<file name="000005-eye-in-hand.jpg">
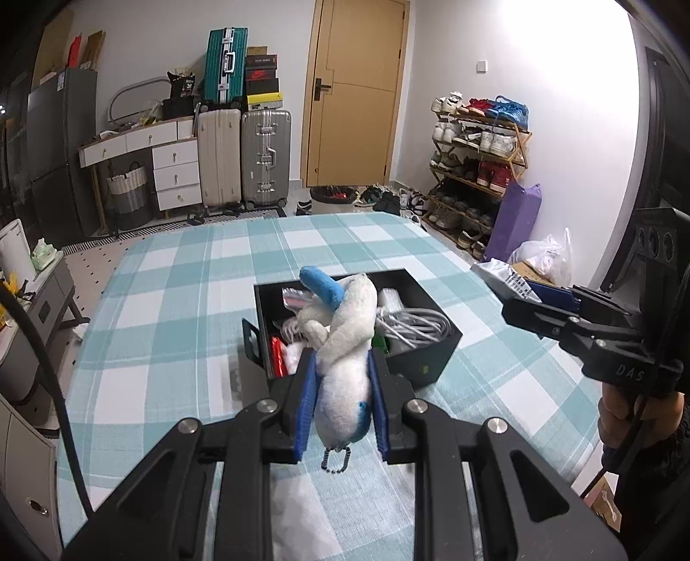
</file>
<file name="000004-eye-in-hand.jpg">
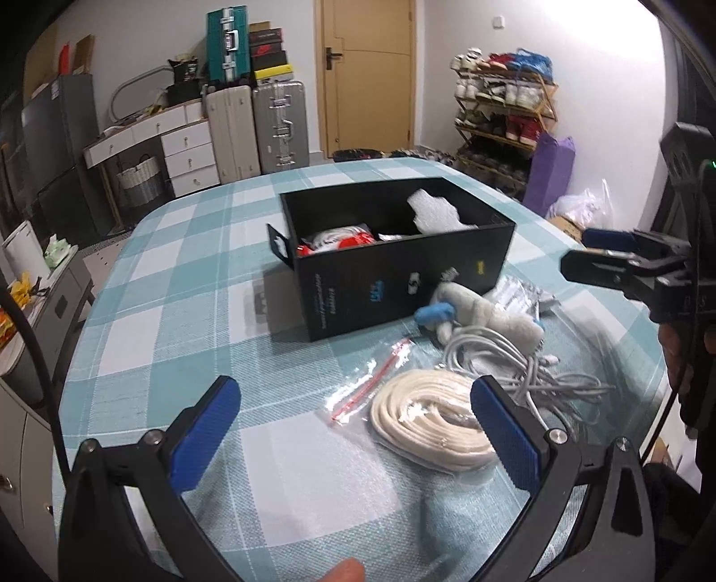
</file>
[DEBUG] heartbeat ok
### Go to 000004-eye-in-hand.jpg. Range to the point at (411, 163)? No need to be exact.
59 cm

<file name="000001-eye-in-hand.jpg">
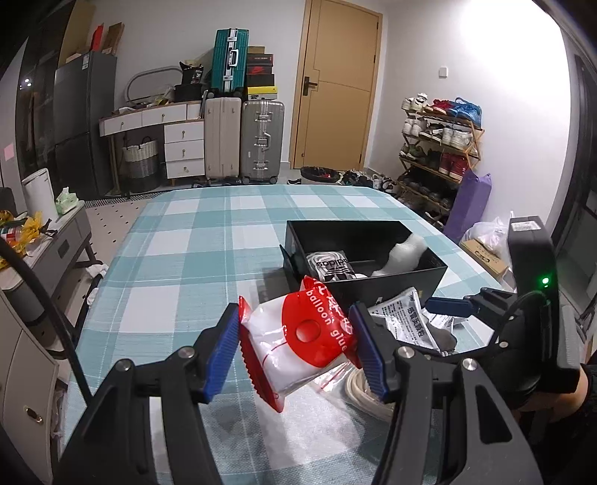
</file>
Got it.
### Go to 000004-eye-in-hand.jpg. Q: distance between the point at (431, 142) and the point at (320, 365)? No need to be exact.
263 cm

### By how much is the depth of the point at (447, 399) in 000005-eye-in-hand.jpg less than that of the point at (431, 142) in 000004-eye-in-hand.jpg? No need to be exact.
197 cm

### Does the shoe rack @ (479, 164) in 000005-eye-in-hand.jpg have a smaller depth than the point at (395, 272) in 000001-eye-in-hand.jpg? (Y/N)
N

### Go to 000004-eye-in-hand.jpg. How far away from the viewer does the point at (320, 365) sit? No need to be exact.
19 cm

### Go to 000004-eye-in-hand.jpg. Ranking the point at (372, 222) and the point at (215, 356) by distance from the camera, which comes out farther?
the point at (372, 222)

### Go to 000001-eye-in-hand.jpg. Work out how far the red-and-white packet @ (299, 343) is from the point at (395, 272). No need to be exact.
21 cm

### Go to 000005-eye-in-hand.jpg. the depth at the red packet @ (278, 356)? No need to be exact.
23 cm

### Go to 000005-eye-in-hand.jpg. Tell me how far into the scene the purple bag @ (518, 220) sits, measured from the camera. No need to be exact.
116 cm

